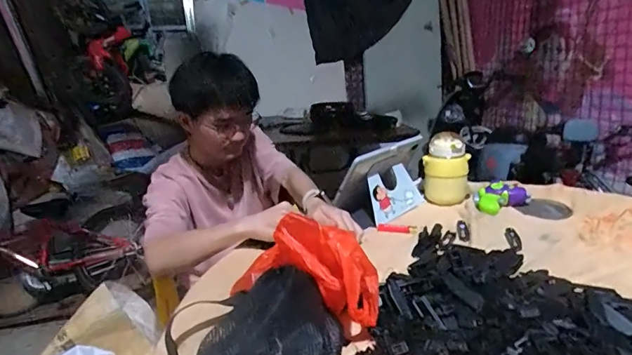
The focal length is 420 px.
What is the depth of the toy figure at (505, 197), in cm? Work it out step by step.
Opposite edges: (475, 205), (525, 188)
Actual span: about 12.2 cm
Apparent span = sqrt((525 - 475)^2 + (205 - 188)^2) = 53 px
Depth = focal length * actual span / apparent span = 420 * 12.2 / 53 = 96.7 cm
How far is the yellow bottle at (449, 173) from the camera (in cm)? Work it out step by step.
Opposite edges: (446, 131), (446, 206)
Actual span: about 18.0 cm
Apparent span = 206 - 131 = 75 px
Depth = focal length * actual span / apparent span = 420 * 18.0 / 75 = 100.8 cm
